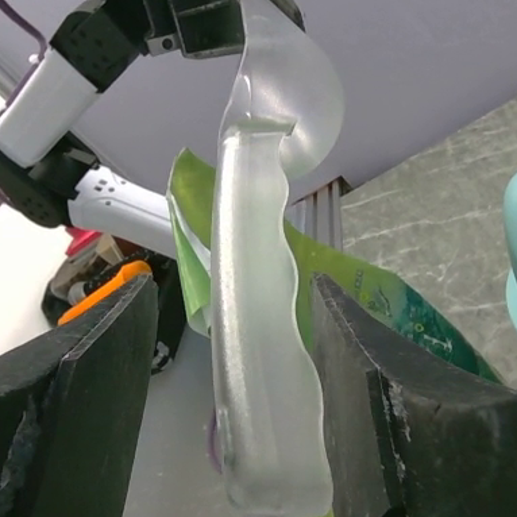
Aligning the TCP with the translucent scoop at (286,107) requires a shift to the right.
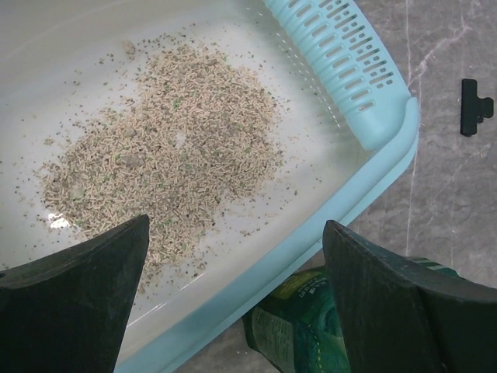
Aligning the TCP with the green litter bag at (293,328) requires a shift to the right.
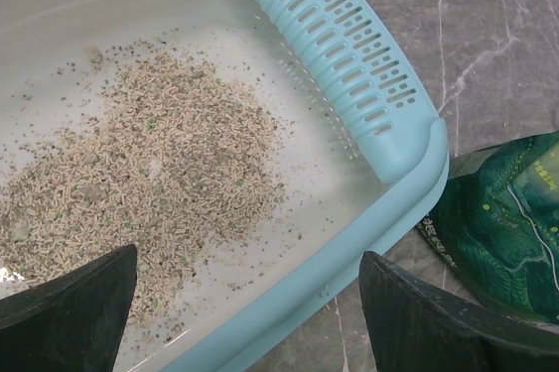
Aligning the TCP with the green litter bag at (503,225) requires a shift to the right.
